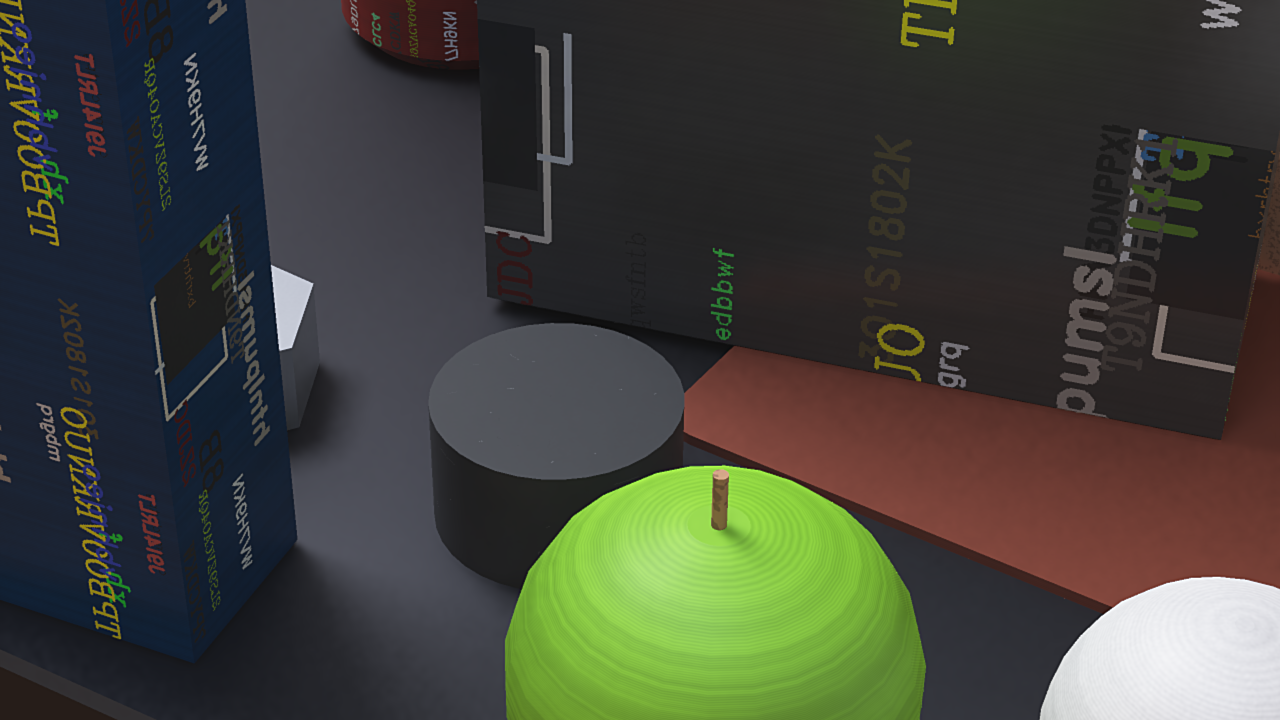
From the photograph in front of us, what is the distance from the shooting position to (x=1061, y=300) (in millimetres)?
494

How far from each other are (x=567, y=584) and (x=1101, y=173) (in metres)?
0.149

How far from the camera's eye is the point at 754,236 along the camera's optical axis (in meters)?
0.508

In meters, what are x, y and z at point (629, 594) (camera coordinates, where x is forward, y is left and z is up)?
(0.381, 0.002, -0.036)

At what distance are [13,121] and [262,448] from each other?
8.8cm

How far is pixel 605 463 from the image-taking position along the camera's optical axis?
0.456m

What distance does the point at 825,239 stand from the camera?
0.503 meters

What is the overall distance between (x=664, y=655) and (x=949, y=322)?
0.501 feet

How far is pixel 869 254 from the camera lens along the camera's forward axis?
19.77 inches

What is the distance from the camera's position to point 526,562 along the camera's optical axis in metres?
0.465

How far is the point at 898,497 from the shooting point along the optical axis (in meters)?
0.488

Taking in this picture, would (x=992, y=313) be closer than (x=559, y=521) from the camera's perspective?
No

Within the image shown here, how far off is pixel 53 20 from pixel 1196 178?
0.215 metres

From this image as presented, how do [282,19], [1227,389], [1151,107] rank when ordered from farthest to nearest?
[282,19], [1227,389], [1151,107]

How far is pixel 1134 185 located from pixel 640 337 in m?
0.115

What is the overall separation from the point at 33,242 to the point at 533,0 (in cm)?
12.7

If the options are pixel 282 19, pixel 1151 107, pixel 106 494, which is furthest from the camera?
pixel 282 19

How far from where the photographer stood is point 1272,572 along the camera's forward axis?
18.55 inches

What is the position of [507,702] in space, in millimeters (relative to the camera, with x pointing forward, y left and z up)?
(401, 21, -55)

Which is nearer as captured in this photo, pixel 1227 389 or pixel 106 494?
pixel 106 494

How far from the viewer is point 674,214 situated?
1.678 feet

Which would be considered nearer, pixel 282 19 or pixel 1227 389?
pixel 1227 389

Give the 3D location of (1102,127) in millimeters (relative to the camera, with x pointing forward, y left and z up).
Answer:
(469, -87, 44)
